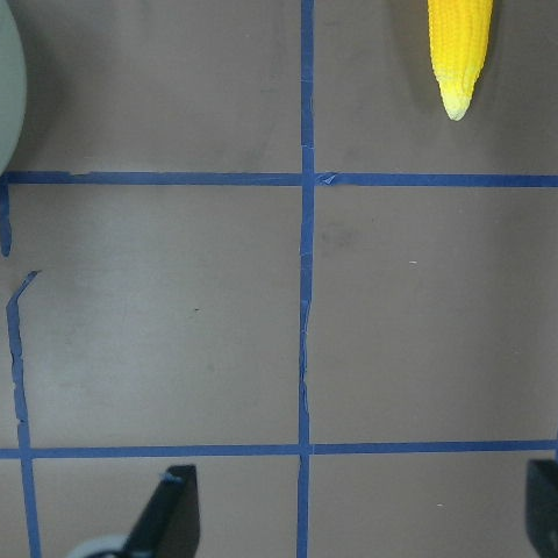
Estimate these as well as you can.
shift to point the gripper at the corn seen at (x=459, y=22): 0.088m right, 0.215m up.
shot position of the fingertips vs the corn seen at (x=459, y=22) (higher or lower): Lower.
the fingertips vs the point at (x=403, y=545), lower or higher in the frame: Higher.
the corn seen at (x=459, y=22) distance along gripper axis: 0.252m.
